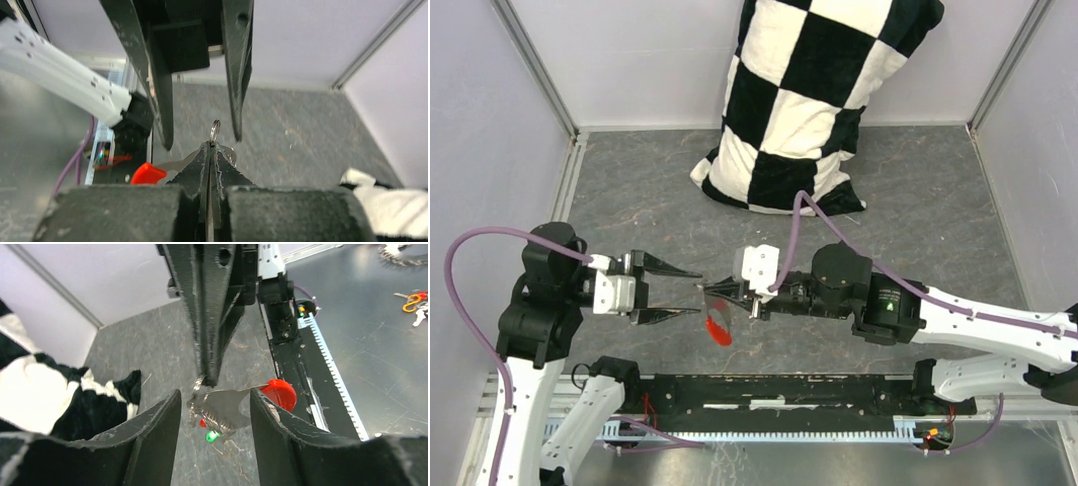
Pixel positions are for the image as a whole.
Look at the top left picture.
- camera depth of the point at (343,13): 64.1 cm
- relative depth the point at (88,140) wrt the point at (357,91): -32.0 cm
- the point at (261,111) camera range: 67.3 cm
